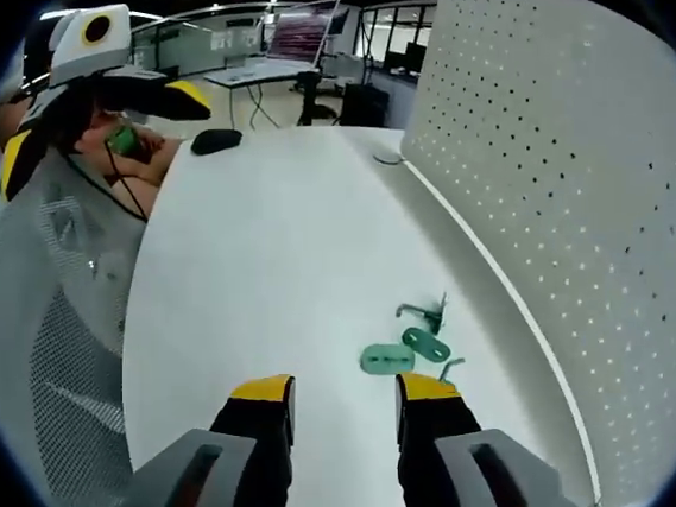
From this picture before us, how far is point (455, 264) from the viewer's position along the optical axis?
0.279 metres

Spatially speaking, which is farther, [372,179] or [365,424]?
[372,179]

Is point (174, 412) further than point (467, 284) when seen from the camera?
No

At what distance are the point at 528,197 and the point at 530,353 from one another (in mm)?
174

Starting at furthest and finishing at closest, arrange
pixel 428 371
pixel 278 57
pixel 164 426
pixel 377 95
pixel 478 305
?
pixel 377 95 > pixel 278 57 > pixel 478 305 > pixel 428 371 > pixel 164 426

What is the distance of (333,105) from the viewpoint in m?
3.227

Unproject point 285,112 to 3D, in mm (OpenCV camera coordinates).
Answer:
(-683, -1823, 2821)

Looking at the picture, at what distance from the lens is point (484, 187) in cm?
27.8

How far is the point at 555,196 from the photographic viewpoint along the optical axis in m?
0.180

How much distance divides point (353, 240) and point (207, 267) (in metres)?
0.161

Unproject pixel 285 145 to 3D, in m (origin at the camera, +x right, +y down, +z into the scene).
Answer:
(-0.099, -0.204, 0.436)

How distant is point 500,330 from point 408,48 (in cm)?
296.5

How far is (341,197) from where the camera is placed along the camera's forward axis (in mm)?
336

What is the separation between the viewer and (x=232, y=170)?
0.358 m

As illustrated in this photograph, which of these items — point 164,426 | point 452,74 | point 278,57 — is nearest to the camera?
point 164,426

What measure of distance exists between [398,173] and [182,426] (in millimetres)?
447

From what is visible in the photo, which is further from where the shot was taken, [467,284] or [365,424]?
[467,284]

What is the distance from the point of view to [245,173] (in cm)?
35.3

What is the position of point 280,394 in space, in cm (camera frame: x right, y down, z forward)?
(-2.3, 5.5, 8.5)

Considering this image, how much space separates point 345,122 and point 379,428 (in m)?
2.874

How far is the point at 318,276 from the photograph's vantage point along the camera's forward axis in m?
0.243

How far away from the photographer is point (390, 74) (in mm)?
2065

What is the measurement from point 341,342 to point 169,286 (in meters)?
0.176
